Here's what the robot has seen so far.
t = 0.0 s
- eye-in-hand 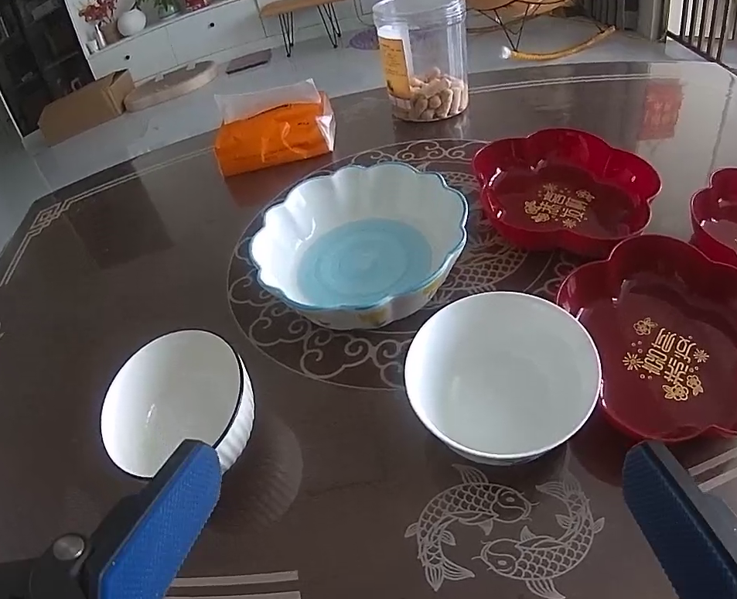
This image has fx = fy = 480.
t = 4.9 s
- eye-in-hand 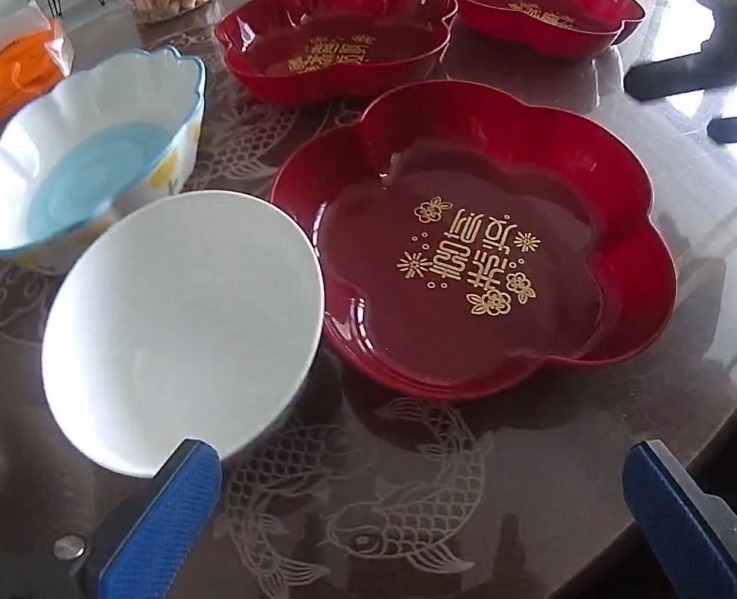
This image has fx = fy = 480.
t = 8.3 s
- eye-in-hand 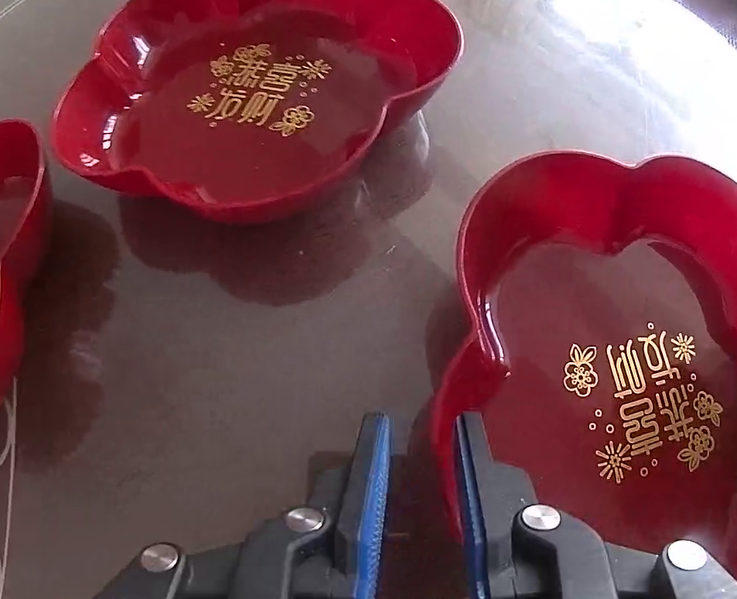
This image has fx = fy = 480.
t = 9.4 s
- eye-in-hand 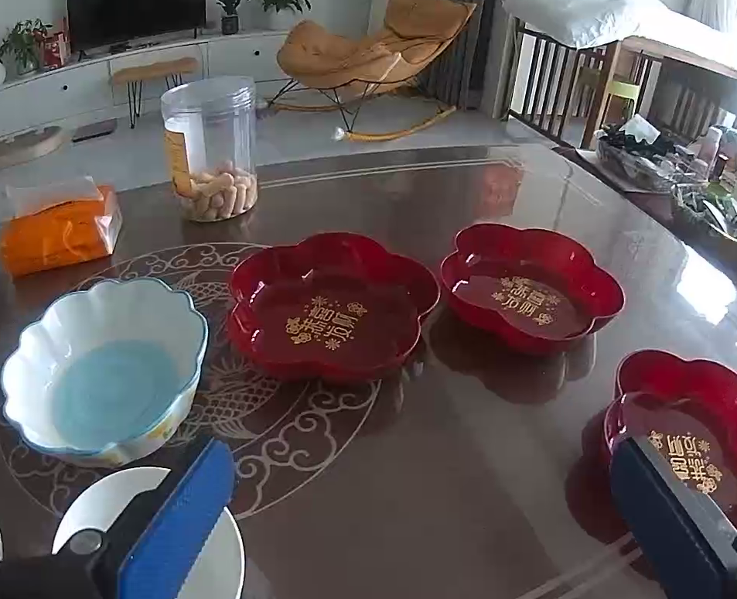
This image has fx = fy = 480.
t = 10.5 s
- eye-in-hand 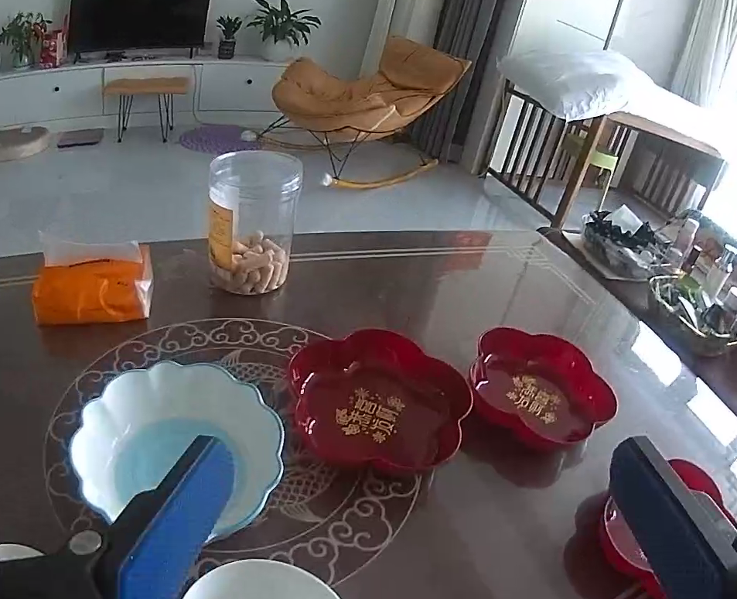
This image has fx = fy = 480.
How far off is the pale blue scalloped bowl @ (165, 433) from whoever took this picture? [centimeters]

38.7 centimetres.

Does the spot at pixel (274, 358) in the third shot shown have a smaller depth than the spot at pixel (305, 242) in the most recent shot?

Yep.

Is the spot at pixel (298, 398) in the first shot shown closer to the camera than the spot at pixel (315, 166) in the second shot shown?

Nope.

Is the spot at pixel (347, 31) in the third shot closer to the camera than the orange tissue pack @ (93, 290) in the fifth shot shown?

Yep.

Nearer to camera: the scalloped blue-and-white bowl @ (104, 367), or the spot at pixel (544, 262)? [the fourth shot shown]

The scalloped blue-and-white bowl @ (104, 367).

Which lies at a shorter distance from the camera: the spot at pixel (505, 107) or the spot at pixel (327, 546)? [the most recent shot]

The spot at pixel (327, 546).

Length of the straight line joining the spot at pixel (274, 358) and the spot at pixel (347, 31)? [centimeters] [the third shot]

17.1 centimetres.

